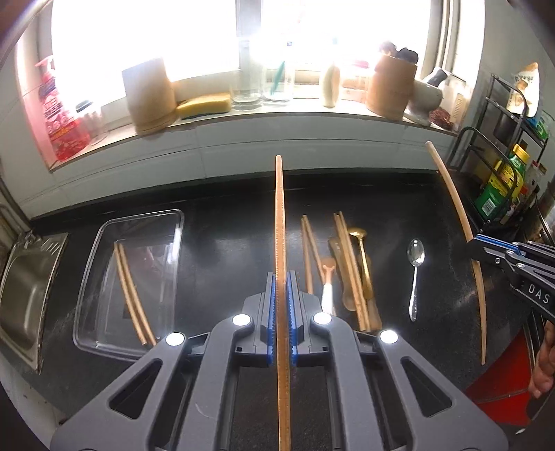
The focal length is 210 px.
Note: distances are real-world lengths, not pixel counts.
[INFO] Distance (the spot at (374, 220), the spot at (180, 114)): 44.2 centimeters
[INFO] lens-to-spot at (378, 202) distance: 45.3 centimeters
[INFO] depth of the spot at (446, 180): 15.6 centimeters
[INFO] closer to viewer the spot at (257, 57) vs the spot at (380, 373): the spot at (380, 373)
